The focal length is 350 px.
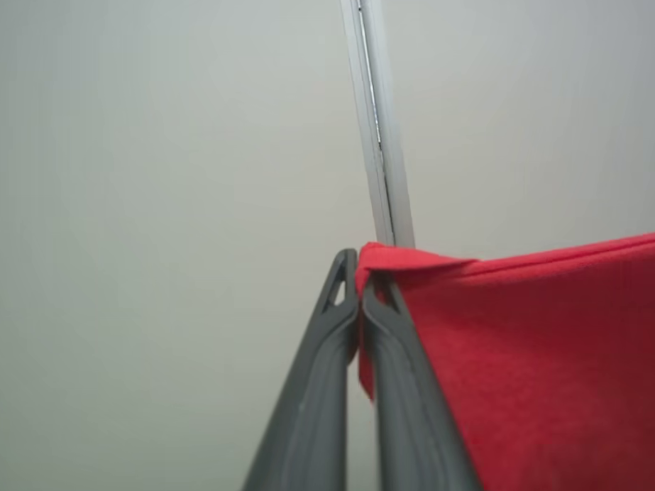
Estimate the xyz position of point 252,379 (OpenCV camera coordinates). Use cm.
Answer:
(-13.0, 23.5, 63.4)

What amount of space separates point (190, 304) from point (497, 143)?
62.8cm

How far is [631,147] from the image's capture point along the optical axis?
625 mm

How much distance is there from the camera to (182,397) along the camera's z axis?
0.632 m

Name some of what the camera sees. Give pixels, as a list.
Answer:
- red cloth (555, 360)

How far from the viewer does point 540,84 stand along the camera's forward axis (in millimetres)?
617

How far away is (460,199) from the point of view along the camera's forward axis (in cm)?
62.7

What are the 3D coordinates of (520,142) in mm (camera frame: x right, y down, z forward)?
(372, -201, 624)

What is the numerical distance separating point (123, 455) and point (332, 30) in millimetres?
826

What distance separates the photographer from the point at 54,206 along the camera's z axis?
1.984 ft

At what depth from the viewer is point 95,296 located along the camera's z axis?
0.615 metres

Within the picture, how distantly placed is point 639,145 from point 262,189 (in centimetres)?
76.0

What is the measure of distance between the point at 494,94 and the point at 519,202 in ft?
0.699

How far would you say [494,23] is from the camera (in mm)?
610

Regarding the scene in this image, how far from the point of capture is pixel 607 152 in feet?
2.052
